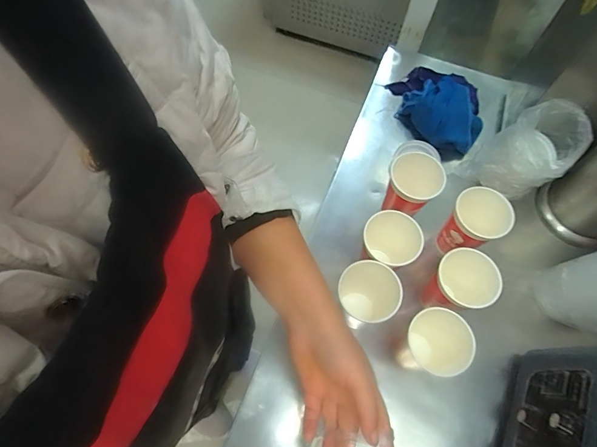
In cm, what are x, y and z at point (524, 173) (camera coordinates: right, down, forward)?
(36.8, -8.1, 63.0)

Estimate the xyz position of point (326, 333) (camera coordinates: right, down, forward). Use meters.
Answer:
(0.025, 0.098, 0.346)

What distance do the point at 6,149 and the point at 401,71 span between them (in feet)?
2.708

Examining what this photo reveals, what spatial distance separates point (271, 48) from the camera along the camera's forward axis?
6.511ft

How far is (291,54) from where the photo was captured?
1.973 meters

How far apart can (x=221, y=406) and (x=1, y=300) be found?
4.273ft

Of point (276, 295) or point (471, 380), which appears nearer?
point (276, 295)

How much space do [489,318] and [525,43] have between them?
2.203ft

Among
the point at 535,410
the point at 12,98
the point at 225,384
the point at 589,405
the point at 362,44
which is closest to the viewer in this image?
the point at 12,98

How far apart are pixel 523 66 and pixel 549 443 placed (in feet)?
2.704

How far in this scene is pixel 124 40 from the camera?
0.166 m

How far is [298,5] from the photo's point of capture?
1.778 metres

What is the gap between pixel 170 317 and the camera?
221mm

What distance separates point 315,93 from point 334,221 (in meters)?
1.391

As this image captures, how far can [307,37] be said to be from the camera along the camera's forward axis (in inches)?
75.91

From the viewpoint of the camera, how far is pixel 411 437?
554 millimetres

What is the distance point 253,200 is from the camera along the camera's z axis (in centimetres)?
34.6

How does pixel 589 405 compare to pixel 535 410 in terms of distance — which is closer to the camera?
pixel 589 405

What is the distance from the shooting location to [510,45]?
0.962 m

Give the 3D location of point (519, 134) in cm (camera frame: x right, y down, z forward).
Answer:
(35.2, -14.2, 61.6)

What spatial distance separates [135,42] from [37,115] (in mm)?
51

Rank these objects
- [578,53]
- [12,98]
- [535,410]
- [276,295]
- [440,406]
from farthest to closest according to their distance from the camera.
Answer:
[578,53], [440,406], [535,410], [276,295], [12,98]
